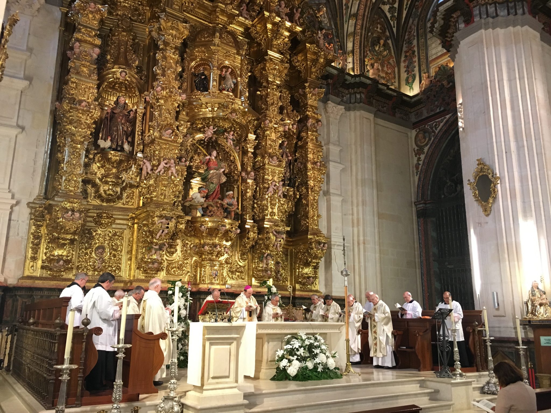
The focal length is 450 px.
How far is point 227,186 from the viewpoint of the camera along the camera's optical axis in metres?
13.4

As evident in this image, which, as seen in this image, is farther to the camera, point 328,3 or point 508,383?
point 328,3

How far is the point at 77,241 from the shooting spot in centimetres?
1070

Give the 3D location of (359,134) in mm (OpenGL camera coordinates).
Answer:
(3046, 2609, -16391)

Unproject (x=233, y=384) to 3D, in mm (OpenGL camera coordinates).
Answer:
(-581, -2459, -6262)

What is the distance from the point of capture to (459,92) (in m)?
13.3

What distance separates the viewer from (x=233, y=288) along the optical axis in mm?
12469

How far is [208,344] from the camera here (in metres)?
6.21

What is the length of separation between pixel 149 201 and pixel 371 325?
6.03 metres

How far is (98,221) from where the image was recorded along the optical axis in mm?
10992

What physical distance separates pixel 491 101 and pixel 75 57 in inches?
420

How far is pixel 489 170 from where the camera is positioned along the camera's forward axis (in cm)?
1193

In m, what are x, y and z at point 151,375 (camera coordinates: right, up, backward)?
(-1.78, -2.43, -6.53)

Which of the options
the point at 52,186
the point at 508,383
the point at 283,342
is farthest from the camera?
the point at 52,186

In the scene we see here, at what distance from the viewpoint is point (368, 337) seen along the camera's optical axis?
1106 cm

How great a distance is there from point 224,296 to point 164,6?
7787 millimetres

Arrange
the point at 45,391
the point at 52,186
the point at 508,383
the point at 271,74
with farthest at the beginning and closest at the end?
the point at 271,74
the point at 52,186
the point at 45,391
the point at 508,383

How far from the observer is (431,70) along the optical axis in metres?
17.5

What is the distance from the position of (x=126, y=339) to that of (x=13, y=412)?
63.7 inches

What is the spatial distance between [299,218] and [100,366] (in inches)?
337

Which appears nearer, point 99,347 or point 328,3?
point 99,347

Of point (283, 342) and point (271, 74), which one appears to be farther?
point (271, 74)

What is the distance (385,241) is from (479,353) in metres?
6.90
